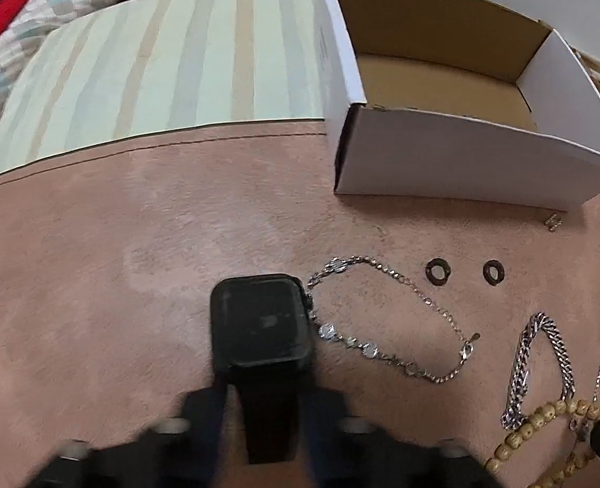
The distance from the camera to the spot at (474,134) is 117 mm.
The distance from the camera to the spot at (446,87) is 196 mm.
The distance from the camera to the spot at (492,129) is 112 mm.
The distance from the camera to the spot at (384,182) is 157 mm.
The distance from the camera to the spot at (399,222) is 164 mm.
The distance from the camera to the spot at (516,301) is 154 mm.
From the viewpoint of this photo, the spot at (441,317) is 150 mm away.
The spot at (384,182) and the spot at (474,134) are 53 mm apart.
